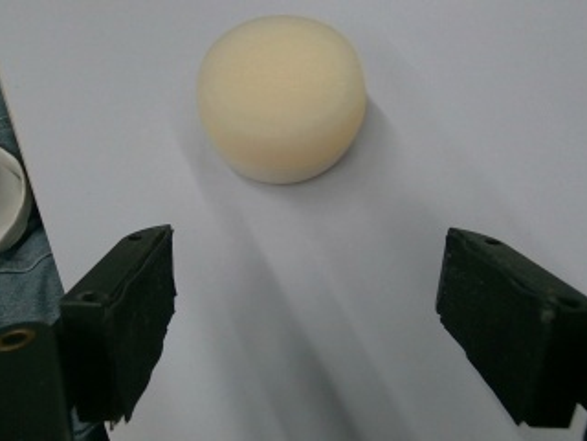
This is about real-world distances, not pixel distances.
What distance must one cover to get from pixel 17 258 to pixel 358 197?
23.6 centimetres

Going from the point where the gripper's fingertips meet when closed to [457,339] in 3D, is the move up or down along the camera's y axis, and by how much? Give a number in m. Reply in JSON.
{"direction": "down", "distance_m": 0.020}

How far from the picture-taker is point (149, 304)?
78 mm

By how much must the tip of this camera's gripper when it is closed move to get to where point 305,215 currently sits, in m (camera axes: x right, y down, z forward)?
(0.003, -0.008, 0.049)

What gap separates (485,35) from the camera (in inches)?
7.72

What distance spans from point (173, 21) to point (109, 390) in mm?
202

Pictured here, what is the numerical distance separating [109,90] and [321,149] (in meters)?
0.118

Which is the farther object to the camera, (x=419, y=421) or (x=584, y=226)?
(x=584, y=226)

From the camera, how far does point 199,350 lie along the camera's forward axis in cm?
14.2

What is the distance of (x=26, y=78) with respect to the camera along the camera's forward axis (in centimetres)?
19.8

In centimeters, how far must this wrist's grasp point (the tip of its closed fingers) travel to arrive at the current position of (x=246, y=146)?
5.0

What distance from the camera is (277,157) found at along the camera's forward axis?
146 mm

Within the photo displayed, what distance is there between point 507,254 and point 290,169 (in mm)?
85

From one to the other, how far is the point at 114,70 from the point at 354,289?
161mm

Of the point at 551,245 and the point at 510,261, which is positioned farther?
the point at 551,245

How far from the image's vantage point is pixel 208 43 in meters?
0.202

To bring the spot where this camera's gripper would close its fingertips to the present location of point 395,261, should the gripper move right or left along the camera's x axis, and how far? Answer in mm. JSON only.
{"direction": "right", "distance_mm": 37}

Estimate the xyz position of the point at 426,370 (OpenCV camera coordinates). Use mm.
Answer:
(45, 51, 138)

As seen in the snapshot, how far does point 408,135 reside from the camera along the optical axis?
0.575 feet

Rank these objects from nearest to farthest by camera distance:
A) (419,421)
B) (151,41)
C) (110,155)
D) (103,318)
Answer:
(103,318) → (419,421) → (110,155) → (151,41)

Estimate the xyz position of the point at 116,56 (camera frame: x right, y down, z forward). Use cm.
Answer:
(-9.3, -8.6, 20.2)

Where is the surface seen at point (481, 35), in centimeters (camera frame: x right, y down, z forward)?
(9.0, -8.8, 19.6)

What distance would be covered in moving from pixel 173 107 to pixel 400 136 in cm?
10.6

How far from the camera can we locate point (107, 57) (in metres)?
0.202

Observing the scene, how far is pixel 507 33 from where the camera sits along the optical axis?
0.643 feet

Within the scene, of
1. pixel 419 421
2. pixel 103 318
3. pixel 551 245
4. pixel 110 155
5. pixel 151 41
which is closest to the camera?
pixel 103 318
